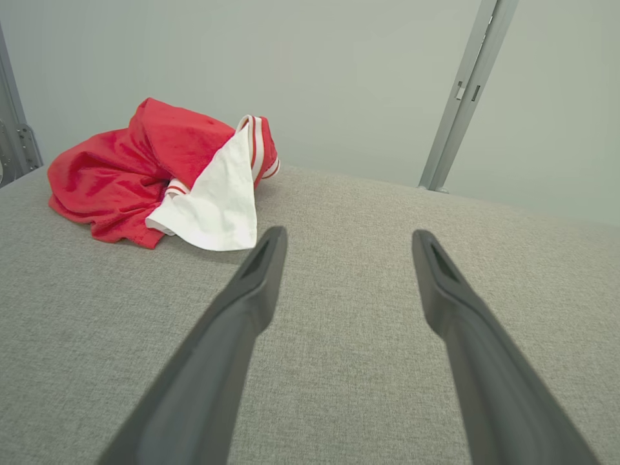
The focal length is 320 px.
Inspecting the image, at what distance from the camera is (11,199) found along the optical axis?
0.29 meters

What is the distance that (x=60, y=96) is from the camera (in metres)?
0.61

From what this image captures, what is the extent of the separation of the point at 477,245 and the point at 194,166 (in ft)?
0.97

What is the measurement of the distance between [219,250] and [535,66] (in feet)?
2.34

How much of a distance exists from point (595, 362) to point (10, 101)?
38.29 inches

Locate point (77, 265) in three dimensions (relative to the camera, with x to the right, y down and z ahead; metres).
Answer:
(-0.167, 0.024, 0.239)

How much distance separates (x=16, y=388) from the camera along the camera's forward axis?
171mm

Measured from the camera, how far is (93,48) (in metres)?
0.55

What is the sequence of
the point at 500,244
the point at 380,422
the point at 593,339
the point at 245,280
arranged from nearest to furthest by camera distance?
1. the point at 245,280
2. the point at 380,422
3. the point at 593,339
4. the point at 500,244

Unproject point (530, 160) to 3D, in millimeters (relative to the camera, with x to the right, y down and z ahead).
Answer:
(522, -170, 690)

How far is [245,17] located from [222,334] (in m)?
0.60

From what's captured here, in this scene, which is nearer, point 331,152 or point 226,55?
point 226,55

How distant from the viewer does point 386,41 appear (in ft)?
1.83

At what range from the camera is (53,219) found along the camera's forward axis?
0.28m

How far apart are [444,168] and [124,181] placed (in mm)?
658

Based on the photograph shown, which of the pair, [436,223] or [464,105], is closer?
[436,223]

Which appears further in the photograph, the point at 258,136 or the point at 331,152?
the point at 331,152

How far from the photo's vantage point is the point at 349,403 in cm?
18.4

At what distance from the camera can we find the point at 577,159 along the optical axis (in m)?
0.67

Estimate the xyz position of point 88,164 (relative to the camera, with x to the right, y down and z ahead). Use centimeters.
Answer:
(-19.4, -6.0, 28.8)

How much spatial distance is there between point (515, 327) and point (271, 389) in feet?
0.63

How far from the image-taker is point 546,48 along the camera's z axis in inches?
21.93

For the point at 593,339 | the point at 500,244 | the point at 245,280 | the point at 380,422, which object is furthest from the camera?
the point at 500,244
